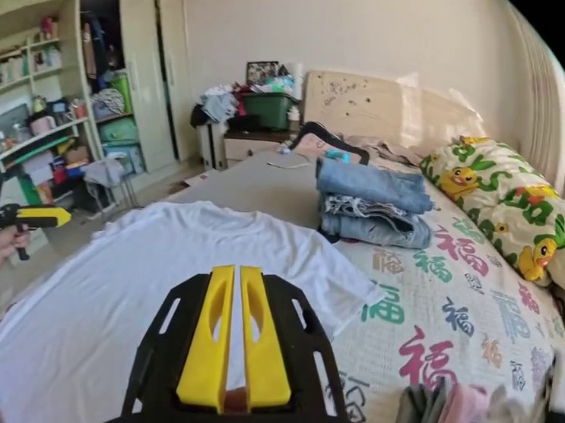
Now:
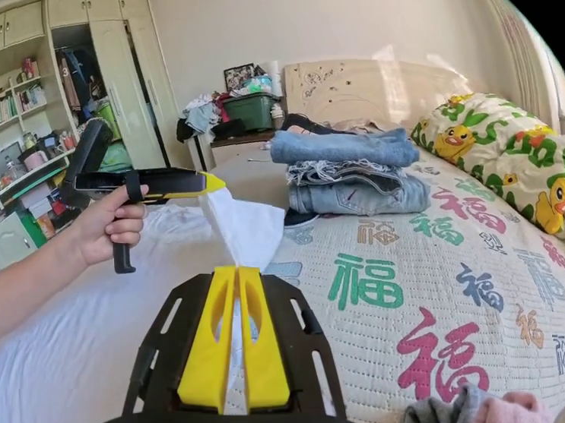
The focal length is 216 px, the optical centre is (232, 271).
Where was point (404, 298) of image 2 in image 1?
[404, 318]
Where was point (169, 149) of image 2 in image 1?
[178, 132]
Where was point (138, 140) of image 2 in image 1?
[148, 118]
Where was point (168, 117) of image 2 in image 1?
[183, 99]
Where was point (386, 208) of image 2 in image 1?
[396, 242]
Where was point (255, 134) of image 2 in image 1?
[269, 132]
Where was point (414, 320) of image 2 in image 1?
[410, 333]
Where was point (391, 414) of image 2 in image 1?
[395, 393]
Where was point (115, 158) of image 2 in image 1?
[124, 133]
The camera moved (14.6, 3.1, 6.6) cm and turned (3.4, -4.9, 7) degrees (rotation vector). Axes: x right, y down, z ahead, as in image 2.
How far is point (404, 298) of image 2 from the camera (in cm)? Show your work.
Same point in image 1: (404, 318)
Lens distortion: too large to triangulate
Estimated depth ~ 25.9 cm
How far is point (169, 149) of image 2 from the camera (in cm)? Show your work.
Same point in image 1: (178, 132)
Lens distortion: too large to triangulate
Estimated depth ~ 272.8 cm
